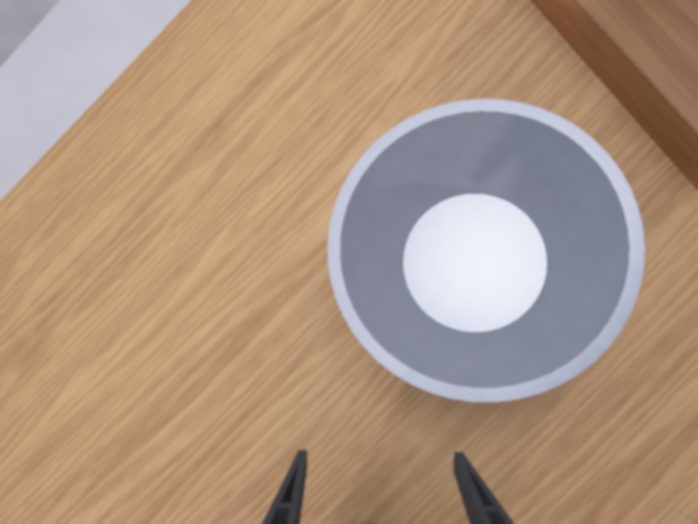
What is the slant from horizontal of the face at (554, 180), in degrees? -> 62
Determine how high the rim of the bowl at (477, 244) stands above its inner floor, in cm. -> 3.9
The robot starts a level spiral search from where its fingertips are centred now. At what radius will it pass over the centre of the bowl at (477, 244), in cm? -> 7.5
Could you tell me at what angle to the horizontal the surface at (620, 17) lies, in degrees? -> 0
